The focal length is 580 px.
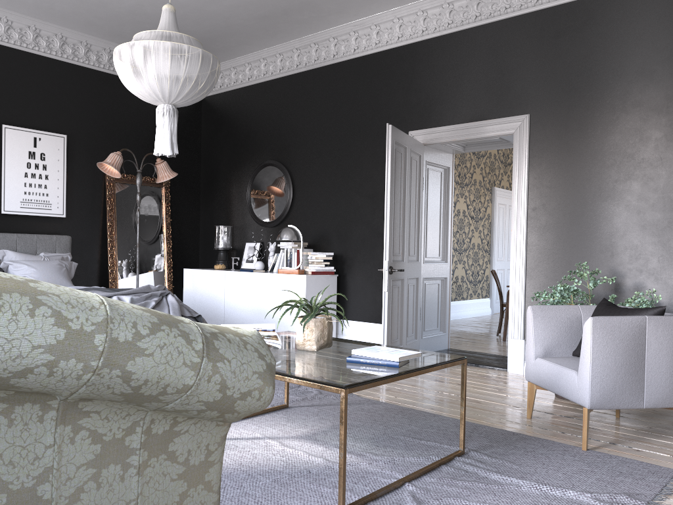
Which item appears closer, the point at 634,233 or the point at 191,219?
the point at 634,233

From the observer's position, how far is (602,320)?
3397 millimetres

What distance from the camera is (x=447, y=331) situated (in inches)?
276

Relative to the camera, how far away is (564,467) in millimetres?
3144

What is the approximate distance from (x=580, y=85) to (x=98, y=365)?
5376 millimetres

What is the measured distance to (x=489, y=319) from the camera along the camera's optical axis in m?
10.6

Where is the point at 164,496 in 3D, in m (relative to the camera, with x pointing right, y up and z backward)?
(-0.42, -0.56, -1.41)

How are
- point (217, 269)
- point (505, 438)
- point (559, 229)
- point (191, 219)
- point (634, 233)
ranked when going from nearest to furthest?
point (505, 438), point (634, 233), point (559, 229), point (217, 269), point (191, 219)

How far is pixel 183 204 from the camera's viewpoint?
8.87 m

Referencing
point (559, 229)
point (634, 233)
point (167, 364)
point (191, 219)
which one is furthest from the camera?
point (191, 219)

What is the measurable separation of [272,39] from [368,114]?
1770mm

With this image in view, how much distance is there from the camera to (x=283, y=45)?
7739mm

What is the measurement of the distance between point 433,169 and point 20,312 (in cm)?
610

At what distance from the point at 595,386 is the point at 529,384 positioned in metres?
0.76

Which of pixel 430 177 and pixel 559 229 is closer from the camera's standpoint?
pixel 559 229

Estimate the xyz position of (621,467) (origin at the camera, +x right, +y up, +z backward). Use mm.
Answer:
(1546, -1105, -3162)

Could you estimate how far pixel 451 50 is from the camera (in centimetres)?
623

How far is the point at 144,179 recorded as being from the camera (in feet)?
27.3

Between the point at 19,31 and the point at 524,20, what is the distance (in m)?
5.80

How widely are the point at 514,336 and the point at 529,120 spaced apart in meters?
2.12

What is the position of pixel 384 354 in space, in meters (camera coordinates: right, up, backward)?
(0.25, -0.47, -3.02)

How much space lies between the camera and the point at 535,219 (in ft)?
18.5

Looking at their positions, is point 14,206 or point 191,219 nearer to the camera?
point 14,206
